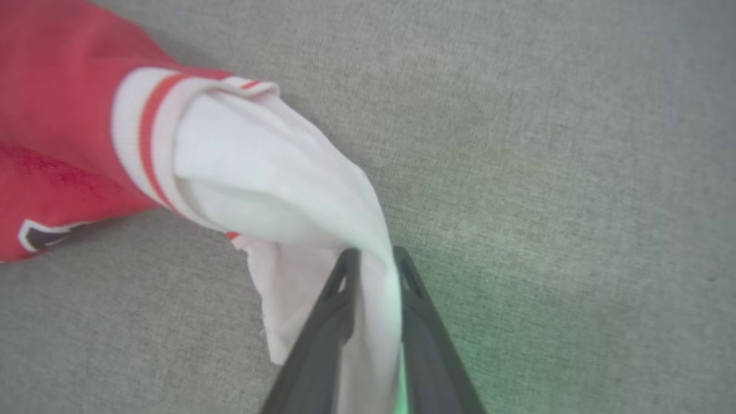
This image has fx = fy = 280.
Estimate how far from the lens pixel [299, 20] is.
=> 133 millimeters
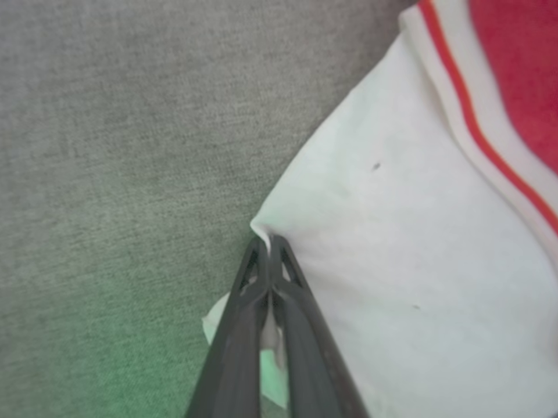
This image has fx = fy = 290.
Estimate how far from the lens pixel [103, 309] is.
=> 90 millimeters
